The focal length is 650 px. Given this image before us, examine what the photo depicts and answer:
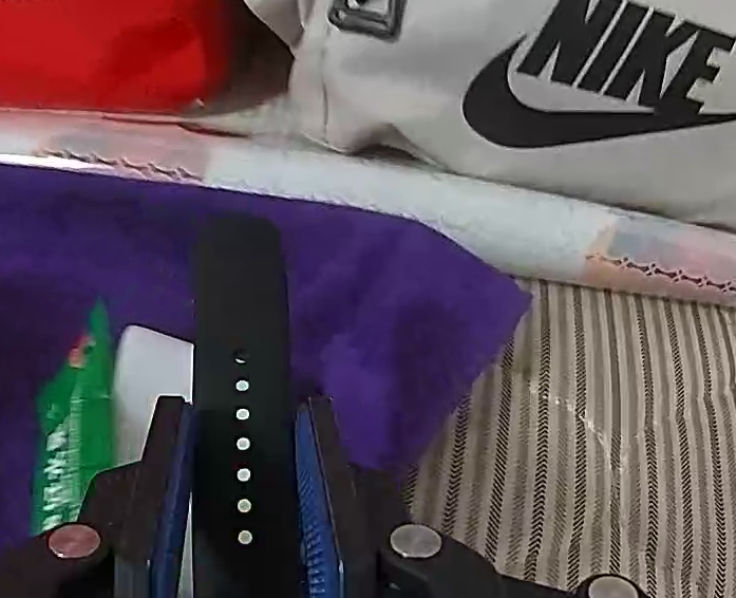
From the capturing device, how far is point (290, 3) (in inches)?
11.39

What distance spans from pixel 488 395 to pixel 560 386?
3.2 cm

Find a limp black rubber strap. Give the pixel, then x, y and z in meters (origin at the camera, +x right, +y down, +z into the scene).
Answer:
[242,378], at (-0.025, 0.016, 0.129)

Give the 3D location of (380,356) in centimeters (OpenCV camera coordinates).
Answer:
(0.5, 2.0, 22.4)

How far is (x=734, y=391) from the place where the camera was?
0.848 ft

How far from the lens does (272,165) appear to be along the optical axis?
265 mm

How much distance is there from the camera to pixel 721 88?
0.241 metres

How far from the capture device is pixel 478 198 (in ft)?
0.873

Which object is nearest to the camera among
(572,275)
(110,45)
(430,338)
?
(430,338)

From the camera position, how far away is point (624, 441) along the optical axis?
0.241 metres

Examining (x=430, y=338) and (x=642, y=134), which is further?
(x=642, y=134)

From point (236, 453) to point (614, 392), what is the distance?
18.6 centimetres

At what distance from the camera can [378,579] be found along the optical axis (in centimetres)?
8.0

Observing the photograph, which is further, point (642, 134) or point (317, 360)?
point (642, 134)

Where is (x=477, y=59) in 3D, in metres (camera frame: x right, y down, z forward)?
(0.048, -0.097, 0.254)

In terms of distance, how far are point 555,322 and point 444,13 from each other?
0.449ft

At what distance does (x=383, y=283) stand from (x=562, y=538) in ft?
0.375

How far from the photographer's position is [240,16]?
1.070 ft
